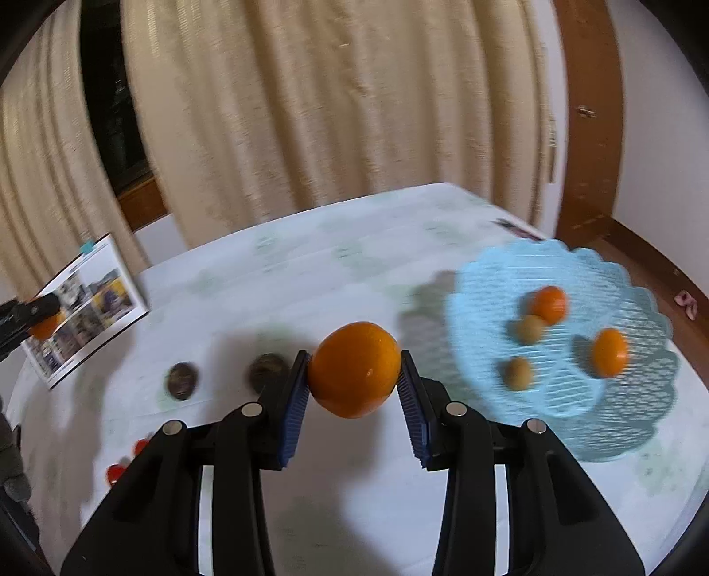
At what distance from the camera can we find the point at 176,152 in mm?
482

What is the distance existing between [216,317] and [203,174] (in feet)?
1.476

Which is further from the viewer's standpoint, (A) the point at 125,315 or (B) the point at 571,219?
(B) the point at 571,219

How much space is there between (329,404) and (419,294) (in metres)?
0.198

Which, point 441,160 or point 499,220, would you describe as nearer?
point 499,220

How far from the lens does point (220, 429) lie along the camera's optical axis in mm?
64

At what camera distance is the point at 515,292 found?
22.7cm

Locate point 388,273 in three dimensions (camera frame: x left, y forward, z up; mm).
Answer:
(-42, 312, 20)

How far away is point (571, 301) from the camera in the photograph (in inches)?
8.15

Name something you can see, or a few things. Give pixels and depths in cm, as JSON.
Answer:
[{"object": "blue basket", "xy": [487, 283], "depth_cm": 22.0}]

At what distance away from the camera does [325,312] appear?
280 millimetres

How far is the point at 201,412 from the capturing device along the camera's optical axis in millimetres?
202

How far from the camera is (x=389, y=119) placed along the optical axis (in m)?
0.638

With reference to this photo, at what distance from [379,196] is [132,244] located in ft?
2.136

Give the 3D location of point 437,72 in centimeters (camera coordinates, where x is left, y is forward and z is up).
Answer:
(-22.2, 51.0, 56.2)

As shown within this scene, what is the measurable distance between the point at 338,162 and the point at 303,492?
709 mm

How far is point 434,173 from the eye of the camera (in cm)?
72.1

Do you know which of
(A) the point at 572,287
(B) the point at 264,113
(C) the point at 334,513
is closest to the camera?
(C) the point at 334,513
